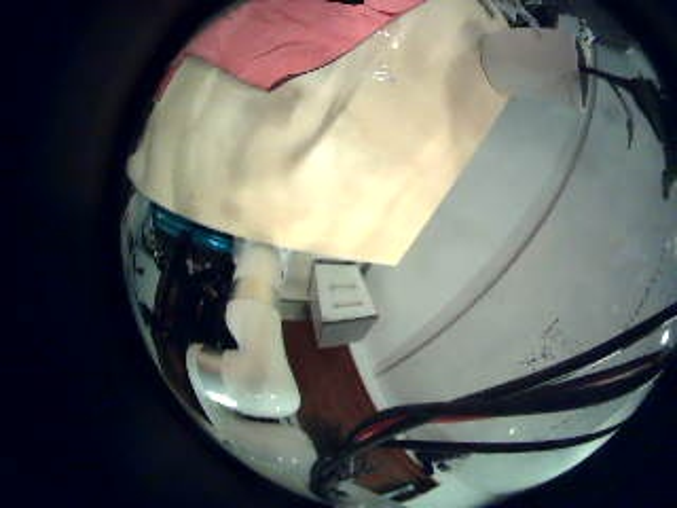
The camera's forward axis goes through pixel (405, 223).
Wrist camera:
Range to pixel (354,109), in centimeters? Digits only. 20.0
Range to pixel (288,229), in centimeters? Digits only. 25.2
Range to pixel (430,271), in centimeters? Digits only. 91.2
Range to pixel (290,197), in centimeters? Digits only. 22.7
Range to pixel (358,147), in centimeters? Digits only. 23.8
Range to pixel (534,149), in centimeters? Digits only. 60.7
